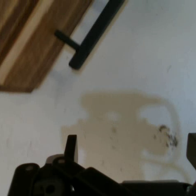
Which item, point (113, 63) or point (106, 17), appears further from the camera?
point (113, 63)

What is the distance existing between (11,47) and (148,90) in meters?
0.208

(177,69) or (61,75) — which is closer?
(177,69)

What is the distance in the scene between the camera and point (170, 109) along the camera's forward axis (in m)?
0.376

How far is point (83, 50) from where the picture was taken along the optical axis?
33.3 centimetres

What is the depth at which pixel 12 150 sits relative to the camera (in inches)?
17.02

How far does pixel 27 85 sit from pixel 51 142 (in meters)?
0.111

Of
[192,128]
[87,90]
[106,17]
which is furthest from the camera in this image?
[87,90]

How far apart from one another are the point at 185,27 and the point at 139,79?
0.099m

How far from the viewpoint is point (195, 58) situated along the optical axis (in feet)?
1.206

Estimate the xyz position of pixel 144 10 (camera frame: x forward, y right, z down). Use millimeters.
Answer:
(381, 71, -133)

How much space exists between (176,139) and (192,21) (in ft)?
0.568

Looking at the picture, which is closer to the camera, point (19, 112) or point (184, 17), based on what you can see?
point (184, 17)

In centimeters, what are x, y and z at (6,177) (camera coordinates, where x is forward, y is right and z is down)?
(43.5, -16.2, 14.0)

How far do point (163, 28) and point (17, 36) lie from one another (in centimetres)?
21.3

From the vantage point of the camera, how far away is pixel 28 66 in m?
0.338

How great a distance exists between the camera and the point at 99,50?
397mm

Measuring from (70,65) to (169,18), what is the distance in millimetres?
165

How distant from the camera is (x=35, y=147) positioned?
0.423m

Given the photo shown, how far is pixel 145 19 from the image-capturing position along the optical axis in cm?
38.1

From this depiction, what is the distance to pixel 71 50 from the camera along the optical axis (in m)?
0.408

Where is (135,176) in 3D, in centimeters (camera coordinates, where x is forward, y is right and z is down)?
(38.7, 5.7, 12.1)

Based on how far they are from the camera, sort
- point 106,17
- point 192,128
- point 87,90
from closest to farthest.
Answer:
1. point 106,17
2. point 192,128
3. point 87,90
